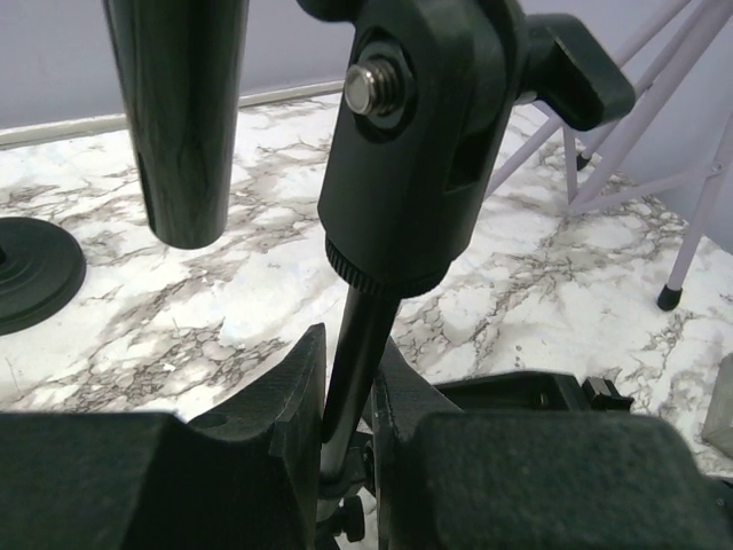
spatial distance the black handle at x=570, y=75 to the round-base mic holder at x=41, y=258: 40.9 centimetres
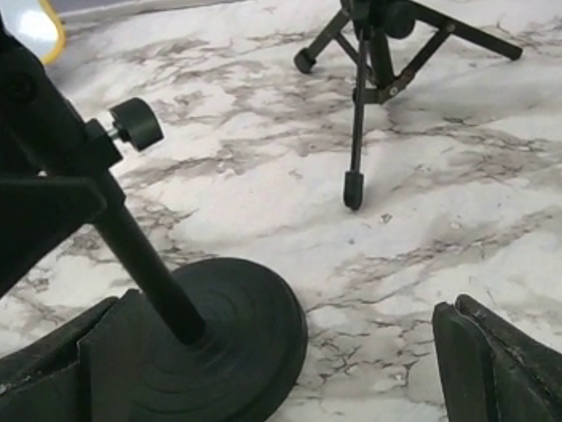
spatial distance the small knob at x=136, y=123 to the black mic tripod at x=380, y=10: 19.3 centimetres
